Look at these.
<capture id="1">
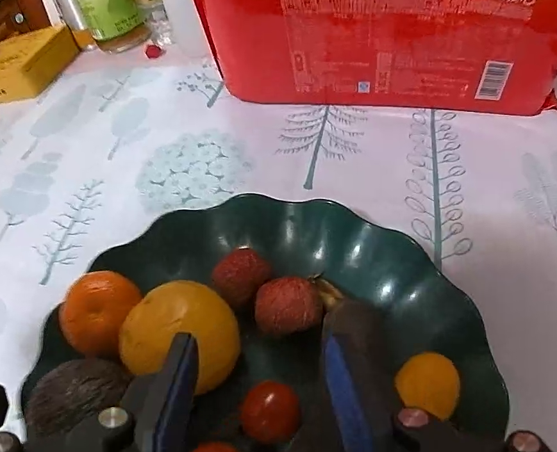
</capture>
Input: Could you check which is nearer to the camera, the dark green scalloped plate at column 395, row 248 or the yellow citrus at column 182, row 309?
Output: the yellow citrus
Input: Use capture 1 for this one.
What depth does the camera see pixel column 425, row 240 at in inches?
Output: roughly 8.8 inches
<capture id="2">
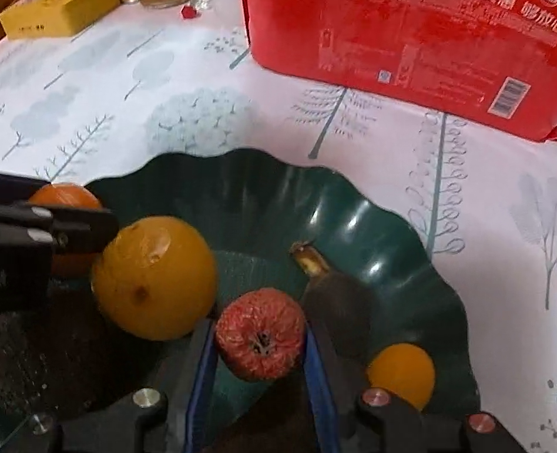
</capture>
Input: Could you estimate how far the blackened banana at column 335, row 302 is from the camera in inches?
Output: roughly 5.7 inches
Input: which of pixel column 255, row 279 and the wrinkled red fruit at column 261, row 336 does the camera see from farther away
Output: pixel column 255, row 279
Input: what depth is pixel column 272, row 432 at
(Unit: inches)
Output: roughly 4.4 inches
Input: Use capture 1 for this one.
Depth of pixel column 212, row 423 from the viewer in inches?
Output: roughly 6.7 inches
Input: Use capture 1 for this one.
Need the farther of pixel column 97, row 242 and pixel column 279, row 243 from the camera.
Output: pixel column 97, row 242
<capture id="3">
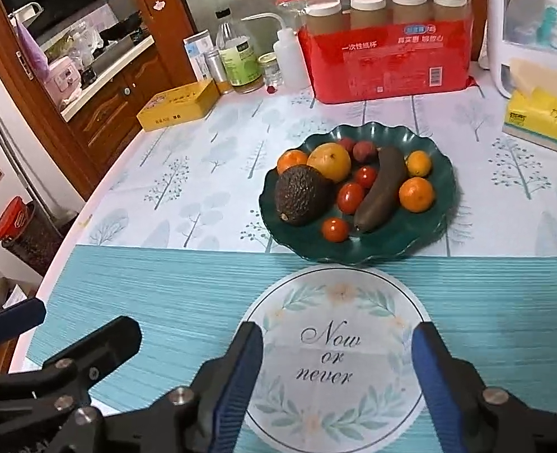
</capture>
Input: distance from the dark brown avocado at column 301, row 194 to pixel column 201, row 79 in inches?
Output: roughly 21.9 inches
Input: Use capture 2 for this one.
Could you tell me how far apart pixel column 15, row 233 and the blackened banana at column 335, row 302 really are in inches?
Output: roughly 4.7 inches
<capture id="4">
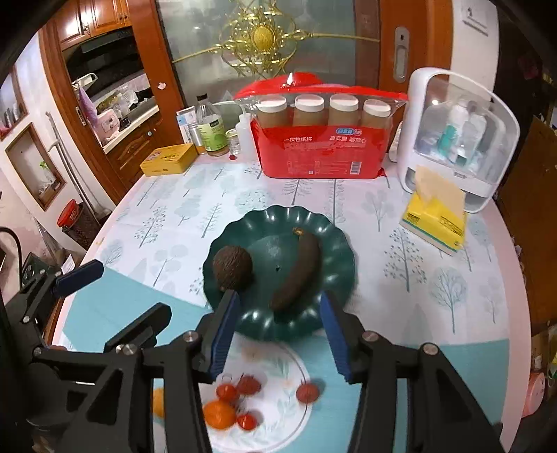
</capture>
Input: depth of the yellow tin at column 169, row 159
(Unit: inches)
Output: roughly 21.4 inches
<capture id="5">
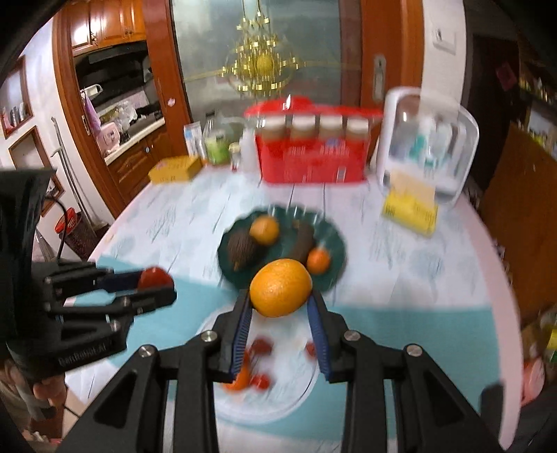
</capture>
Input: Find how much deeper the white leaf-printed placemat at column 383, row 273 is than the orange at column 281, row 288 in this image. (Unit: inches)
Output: roughly 10.3 inches
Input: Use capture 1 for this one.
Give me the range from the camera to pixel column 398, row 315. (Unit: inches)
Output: roughly 7.2 inches
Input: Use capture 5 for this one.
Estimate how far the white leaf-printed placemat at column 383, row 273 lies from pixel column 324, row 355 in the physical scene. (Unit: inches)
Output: roughly 13.6 inches
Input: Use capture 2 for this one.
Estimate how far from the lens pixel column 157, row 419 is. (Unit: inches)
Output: roughly 2.8 inches
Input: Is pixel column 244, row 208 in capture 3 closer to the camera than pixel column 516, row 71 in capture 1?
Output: no
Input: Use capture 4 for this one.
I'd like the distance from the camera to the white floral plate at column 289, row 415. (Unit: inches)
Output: roughly 8.4 inches
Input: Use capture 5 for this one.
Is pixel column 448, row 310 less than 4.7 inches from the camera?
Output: no
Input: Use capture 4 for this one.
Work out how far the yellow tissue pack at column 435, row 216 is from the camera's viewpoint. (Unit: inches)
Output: roughly 12.1 inches
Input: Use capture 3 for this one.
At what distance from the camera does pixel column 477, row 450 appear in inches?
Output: roughly 2.2 inches
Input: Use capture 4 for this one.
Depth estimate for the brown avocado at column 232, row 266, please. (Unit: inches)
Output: roughly 11.7 inches
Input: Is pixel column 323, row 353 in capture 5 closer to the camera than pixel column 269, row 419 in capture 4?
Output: yes
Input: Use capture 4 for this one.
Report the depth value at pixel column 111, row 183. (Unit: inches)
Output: roughly 39.2 inches
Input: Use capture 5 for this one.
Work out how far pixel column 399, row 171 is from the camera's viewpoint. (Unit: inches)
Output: roughly 17.2 inches
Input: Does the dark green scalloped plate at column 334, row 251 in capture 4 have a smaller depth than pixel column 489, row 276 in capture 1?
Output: no
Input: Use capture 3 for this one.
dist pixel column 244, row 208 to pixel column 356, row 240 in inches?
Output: roughly 6.8 inches
